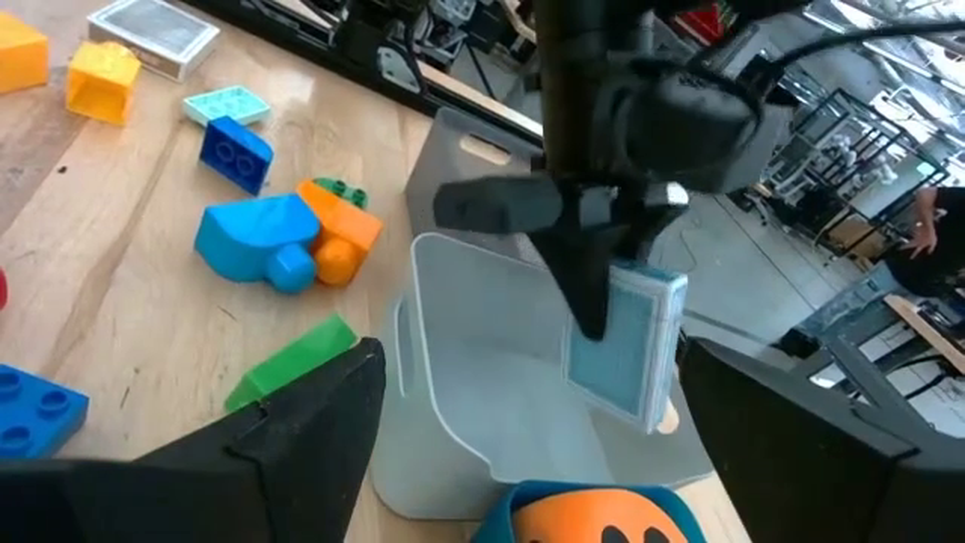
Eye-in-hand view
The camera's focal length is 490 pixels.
Suppose the image is mirrored so that its left and right trade places. Is the blue brick at <235, 151> then on the left or right side?
right
With sorted(objs, key=lambda o: -o.x), would the blue brick at <235, 151> appear before or after a detection at the image's centre column?
after
